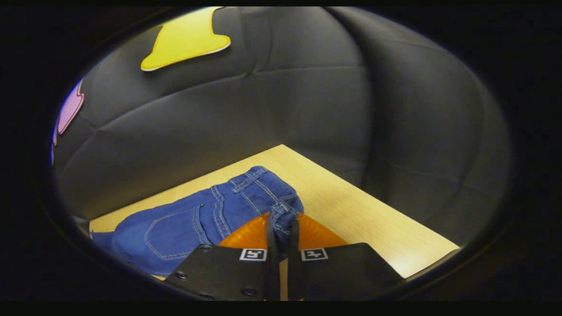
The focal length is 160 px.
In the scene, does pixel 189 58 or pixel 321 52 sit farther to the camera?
pixel 321 52

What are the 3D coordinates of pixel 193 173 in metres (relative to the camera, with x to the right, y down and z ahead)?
(-0.214, 0.044, 0.331)

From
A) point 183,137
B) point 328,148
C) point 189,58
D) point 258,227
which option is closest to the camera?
point 258,227

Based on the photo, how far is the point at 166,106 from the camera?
8.99 inches

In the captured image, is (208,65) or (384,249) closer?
(384,249)

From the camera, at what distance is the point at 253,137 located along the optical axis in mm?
352

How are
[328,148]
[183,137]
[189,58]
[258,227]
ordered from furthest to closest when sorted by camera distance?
1. [328,148]
2. [183,137]
3. [189,58]
4. [258,227]

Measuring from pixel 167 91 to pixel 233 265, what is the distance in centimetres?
33.1

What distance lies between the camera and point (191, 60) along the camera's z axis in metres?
0.204

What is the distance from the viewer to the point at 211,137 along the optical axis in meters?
0.306

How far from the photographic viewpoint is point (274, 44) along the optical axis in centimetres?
25.3

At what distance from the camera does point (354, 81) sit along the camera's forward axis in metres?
0.338

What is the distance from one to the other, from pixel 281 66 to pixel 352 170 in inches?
15.11

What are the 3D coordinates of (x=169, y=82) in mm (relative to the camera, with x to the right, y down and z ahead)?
(-220, -170, 205)

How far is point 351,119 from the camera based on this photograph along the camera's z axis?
0.382m

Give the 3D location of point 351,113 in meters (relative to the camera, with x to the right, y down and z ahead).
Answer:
(0.194, -0.138, 0.376)

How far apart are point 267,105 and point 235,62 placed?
0.134 meters

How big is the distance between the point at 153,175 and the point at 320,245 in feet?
1.302

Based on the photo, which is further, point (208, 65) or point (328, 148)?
point (328, 148)

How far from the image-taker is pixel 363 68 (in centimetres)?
31.8

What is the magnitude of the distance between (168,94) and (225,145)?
186mm

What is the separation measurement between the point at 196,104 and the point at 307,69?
265mm

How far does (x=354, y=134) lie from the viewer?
0.398 m
